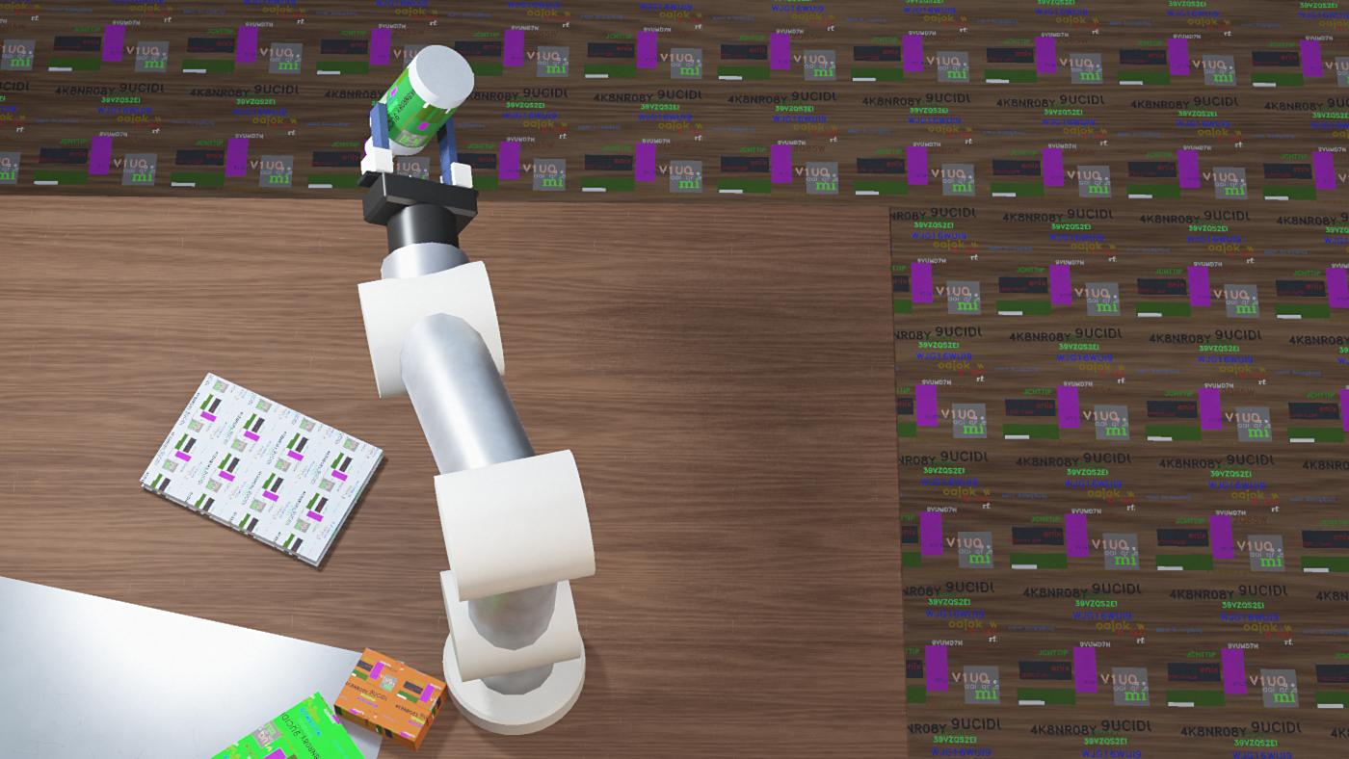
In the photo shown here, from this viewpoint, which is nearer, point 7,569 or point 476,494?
point 476,494

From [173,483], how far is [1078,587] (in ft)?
4.861

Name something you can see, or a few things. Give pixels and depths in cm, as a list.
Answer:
- book [262,469]: 311.7 cm

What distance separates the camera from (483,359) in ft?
8.839

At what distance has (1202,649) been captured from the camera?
13.345ft

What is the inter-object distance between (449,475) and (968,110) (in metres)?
2.103

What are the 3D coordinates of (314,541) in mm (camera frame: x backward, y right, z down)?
(-3078, -371, 167)

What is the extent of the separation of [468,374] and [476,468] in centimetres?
14.2

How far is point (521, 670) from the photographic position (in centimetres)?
292.4

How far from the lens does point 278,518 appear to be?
3.090 m

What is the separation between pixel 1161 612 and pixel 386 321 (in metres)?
1.687

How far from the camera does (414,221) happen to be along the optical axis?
2.809 metres

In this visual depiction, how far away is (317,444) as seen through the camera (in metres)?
3.132

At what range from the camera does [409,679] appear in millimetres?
2991

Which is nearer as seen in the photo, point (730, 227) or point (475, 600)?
point (475, 600)

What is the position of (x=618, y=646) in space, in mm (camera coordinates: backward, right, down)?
(-3042, -57, 272)

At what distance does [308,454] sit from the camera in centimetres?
312.6

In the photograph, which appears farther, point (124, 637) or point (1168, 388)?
point (1168, 388)
